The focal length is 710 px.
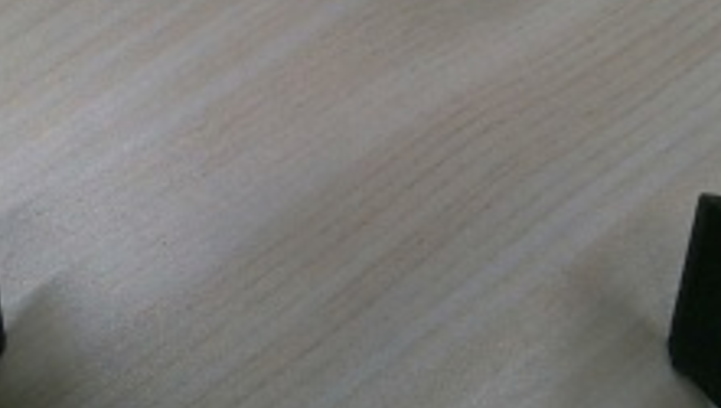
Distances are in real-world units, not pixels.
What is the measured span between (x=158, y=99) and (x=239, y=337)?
0.042 metres

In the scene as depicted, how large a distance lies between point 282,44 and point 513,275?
0.174 ft

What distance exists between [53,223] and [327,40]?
0.177 feet

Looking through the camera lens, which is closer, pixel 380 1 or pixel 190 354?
pixel 190 354

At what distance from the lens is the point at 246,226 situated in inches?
4.11

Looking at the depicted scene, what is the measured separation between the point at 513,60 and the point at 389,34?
0.069ft

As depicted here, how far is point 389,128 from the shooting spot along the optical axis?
114 mm

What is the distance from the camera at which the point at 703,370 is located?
3.51 inches

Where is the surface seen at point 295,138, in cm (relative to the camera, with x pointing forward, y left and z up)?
(11.1, 1.1, 1.0)

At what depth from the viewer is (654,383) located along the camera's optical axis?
0.333ft

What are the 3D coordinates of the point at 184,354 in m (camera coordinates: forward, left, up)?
(0.095, 0.024, -0.021)

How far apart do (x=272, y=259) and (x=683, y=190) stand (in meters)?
0.064

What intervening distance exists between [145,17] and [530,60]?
0.066 metres

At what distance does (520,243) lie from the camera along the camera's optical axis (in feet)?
0.354

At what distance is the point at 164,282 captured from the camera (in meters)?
0.099

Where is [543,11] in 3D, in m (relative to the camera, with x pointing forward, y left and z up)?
(0.127, -0.031, 0.034)

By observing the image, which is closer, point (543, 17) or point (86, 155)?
point (86, 155)

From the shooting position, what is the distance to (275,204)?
0.349ft

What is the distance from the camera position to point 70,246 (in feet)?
0.328

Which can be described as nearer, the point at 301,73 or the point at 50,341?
the point at 50,341

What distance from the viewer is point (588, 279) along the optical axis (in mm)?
107
